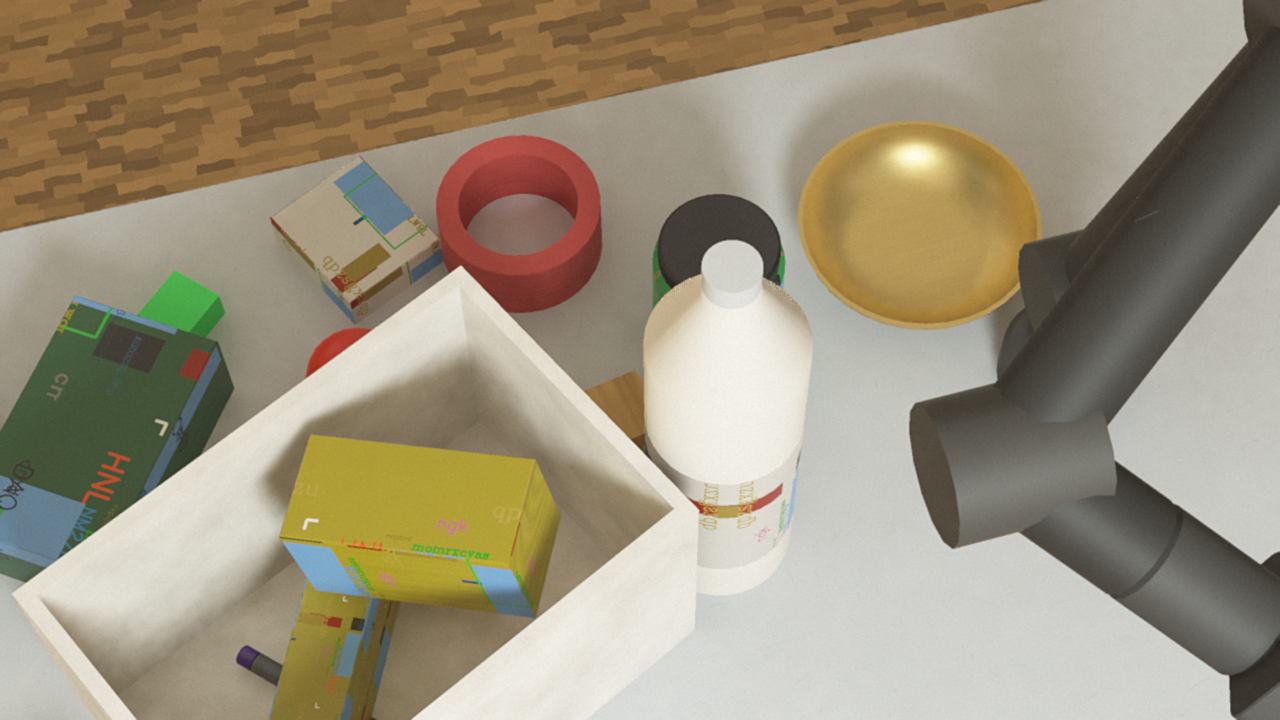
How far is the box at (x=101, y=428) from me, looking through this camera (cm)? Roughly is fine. 135 centimeters.
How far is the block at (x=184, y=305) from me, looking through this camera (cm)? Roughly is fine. 144 centimeters.
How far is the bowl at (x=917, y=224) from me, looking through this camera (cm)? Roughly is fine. 149 centimeters.
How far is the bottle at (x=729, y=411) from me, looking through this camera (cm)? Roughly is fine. 116 centimeters.
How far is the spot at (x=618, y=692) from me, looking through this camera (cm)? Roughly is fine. 134 centimeters.
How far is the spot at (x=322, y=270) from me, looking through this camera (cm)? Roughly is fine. 144 centimeters.
